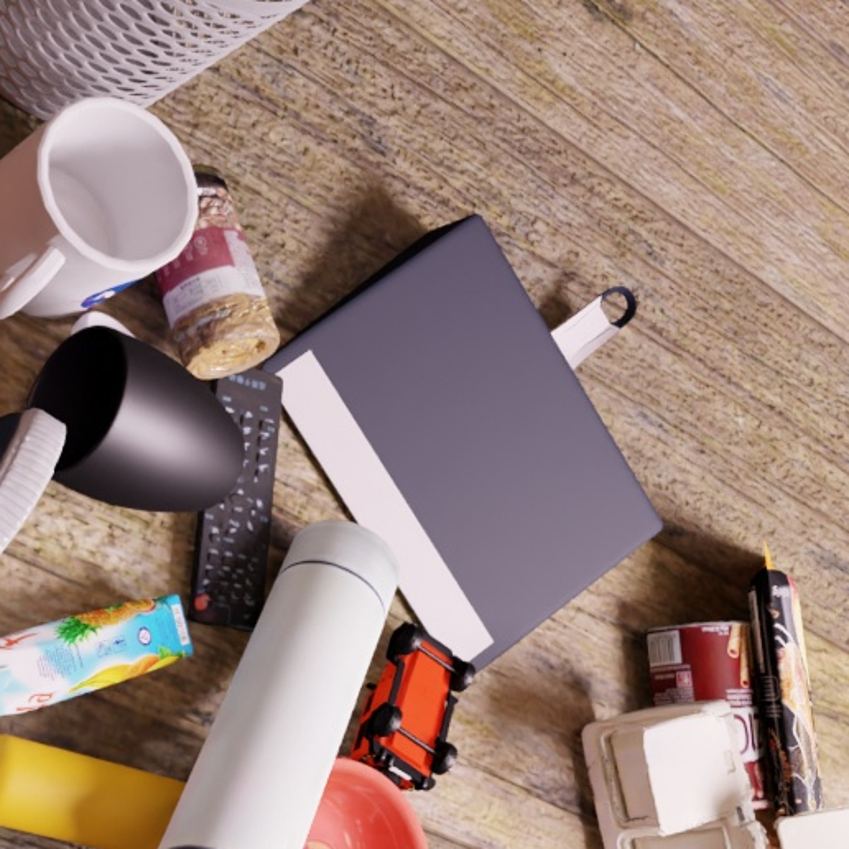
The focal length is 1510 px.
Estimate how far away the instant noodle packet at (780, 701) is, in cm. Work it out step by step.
Edge pixels: (766, 553), (796, 815)
Physical size ≈ 18.0 cm
Size in the image = √((796 - 766)² + (815 - 553)²) = 264 px
Depth = focal length × physical size / size in the image = 1510 × 18.0 / 264 = 103.0 cm
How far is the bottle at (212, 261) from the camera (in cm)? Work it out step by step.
Edge pixels: (194, 169), (261, 363)
Physical size ≈ 11.3 cm
Size in the image = √((261 - 194)² + (363 - 169)²) = 205 px
Depth = focal length × physical size / size in the image = 1510 × 11.3 / 205 = 83.2 cm
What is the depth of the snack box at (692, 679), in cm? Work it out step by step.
Edge pixels: (737, 621), (757, 810)
Physical size ≈ 12.6 cm
Size in the image = √((757 - 737)² + (810 - 621)²) = 190 px
Depth = focal length × physical size / size in the image = 1510 × 12.6 / 190 = 100.1 cm
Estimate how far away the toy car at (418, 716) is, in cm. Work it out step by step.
Edge pixels: (442, 644), (392, 782)
Physical size ≈ 8.5 cm
Size in the image = √((442 - 392)² + (782 - 644)²) = 147 px
Depth = focal length × physical size / size in the image = 1510 × 8.5 / 147 = 87.3 cm
